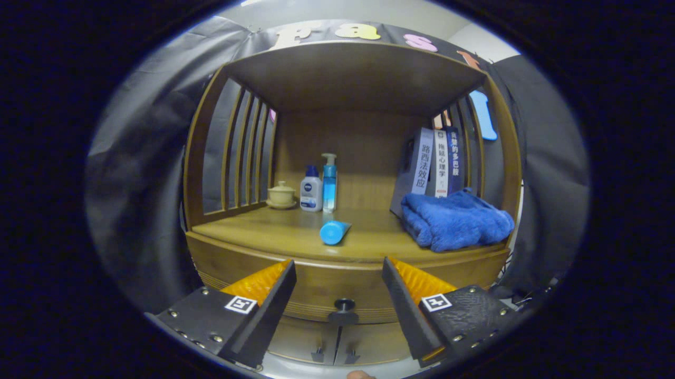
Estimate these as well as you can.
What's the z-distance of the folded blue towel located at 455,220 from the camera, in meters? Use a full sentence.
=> The depth of the folded blue towel located at 455,220 is 0.214 m.
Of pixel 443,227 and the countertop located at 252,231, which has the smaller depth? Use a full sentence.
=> Out of pixel 443,227 and the countertop located at 252,231, closest to the camera is pixel 443,227.
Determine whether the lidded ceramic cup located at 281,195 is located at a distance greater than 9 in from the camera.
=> yes
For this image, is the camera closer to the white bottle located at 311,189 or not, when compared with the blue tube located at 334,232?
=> no
